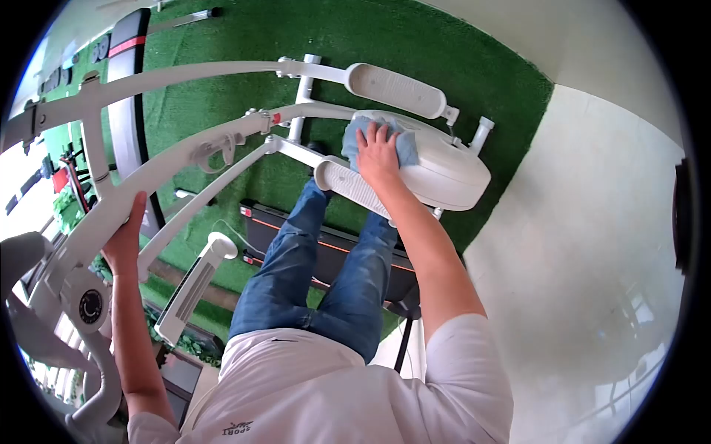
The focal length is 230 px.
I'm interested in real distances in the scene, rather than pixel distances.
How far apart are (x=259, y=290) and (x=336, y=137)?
2.377 feet

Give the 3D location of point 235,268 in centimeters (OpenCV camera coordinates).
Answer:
(-88.3, 41.3, 167.7)

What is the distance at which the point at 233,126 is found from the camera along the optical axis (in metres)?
0.44

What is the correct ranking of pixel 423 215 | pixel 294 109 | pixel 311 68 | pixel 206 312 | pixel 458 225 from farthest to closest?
pixel 206 312
pixel 458 225
pixel 294 109
pixel 311 68
pixel 423 215

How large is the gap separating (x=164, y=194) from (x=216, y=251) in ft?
1.98

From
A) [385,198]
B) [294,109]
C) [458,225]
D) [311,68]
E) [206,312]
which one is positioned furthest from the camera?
[206,312]

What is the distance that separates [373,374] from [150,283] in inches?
91.55

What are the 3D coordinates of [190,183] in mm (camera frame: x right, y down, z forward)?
(-997, -222, 1224)

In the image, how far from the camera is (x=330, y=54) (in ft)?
2.48

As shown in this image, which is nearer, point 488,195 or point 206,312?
point 488,195

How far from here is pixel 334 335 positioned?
0.52 m

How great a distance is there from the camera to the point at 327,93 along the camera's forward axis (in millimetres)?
869

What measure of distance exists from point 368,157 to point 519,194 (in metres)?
0.91

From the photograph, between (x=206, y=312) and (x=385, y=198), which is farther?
(x=206, y=312)

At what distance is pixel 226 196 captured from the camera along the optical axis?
1246 millimetres

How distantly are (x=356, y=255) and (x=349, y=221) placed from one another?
0.54 m

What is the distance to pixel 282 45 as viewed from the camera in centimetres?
74.7

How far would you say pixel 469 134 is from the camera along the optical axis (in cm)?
86.4

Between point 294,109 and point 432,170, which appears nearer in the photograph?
point 432,170

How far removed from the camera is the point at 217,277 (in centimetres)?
183.2

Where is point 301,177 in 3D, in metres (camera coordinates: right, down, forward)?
(-0.217, -0.202, 1.120)

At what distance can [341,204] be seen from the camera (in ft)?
3.98

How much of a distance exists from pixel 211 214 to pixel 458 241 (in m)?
1.60
